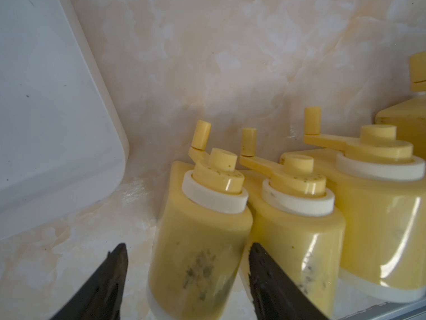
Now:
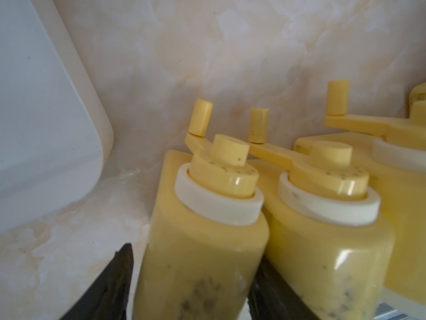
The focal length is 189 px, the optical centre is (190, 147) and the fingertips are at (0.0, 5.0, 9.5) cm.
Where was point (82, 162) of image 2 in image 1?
[102, 170]
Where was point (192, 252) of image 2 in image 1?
[195, 231]
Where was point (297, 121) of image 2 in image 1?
[282, 138]
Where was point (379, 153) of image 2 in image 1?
[339, 164]
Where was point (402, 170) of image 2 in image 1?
[353, 177]
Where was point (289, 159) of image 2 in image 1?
[269, 168]
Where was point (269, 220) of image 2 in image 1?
[253, 214]
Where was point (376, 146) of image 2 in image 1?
[337, 159]
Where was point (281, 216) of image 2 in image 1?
[262, 210]
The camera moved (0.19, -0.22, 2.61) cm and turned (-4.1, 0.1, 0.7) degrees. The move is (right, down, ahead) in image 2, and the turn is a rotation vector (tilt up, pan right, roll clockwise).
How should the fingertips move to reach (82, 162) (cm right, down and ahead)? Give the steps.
Same point in image 1: (102, 170)
Lens distortion: small
Without the rotation = (102, 170) rotated by (4.1, -0.1, -0.7) degrees = (102, 157)
Disparity in x = 102 - 82 = 20 px
Pixels from centre = 102 - 190 = -88 px
Depth = (focal length × move right - pixels from centre × move ahead) / disparity = (189 × 0.19 - (-88) × 2.61) / 20 = (35.91 - (-229.68)) / 20 = 265.59 / 20 = 13.3 cm
Right of the camera = (x - centre x) × depth / focal length = (82 - 190) × 13.3 / 189 = -7.6 cm
Down from the camera = (y - centre y) × depth / focal length = (162 - 147) × 13.3 / 189 = 1.1 cm
Offset = (right, down, depth) - fingertips = (-7.6, 1.1, 13.3) - (0.0, 5.0, 9.5) = (-7.6, -3.9, 3.8) cm
Between the fingers? no
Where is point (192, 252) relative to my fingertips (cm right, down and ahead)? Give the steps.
Same point in image 1: (195, 231)
Lens distortion: small
Without the rotation = (195, 231) rotated by (4.1, -0.1, -0.7) degrees = (195, 215)
Disparity in y = 215 - 252 = -37 px
Pixels from centre = 215 - 147 = 68 px
Depth = (focal length × move down - pixels from centre × move ahead) / disparity = (189 × (-0.22) - 68 × 2.61) / (-37) = (-41.58 - 177.48) / (-37) = -219.06 / (-37) = 5.9 cm
Right of the camera ≈ 0.1 cm
Down from the camera ≈ 3.1 cm
Offset = (right, down, depth) - fingertips = (0.1, 3.1, 5.9) - (0.0, 5.0, 9.5) = (0.1, -1.9, -3.6) cm
Between the fingers? no
